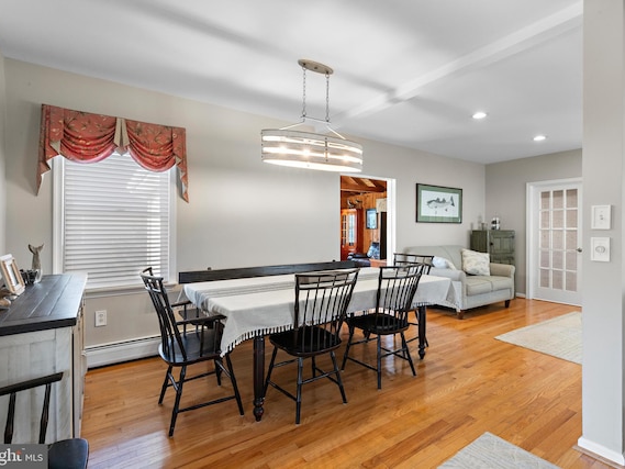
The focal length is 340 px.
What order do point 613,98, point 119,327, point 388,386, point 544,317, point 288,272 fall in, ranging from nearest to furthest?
point 613,98 → point 388,386 → point 119,327 → point 288,272 → point 544,317

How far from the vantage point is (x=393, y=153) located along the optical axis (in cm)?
498

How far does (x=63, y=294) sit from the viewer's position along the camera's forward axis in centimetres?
182

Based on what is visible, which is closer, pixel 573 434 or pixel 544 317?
pixel 573 434

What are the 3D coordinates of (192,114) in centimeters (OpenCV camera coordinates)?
(-117, -118, 339)

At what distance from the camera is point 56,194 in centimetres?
283

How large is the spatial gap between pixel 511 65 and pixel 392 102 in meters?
0.99

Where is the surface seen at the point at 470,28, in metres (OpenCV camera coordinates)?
(1.00, -1.30, 2.11)

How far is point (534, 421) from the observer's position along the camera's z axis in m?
2.07

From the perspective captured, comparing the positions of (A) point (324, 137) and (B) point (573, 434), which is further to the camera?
(A) point (324, 137)

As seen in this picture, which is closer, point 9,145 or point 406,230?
point 9,145

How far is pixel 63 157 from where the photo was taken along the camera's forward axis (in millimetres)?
2874

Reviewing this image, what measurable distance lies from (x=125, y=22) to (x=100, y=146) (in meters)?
1.11

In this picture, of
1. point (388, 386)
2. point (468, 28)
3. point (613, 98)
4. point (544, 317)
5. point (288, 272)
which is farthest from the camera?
point (544, 317)

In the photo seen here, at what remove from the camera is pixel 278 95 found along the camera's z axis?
3.25 m

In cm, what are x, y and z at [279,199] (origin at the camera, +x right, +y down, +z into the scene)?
(-37, -40, 391)

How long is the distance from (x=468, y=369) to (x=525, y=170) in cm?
422

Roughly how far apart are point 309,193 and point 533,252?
4.10 metres

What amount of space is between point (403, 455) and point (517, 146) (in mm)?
4774

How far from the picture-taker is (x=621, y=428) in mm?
1639

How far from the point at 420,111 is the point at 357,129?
893 mm

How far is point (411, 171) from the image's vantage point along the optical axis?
17.1ft

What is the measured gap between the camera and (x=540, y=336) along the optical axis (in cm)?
365
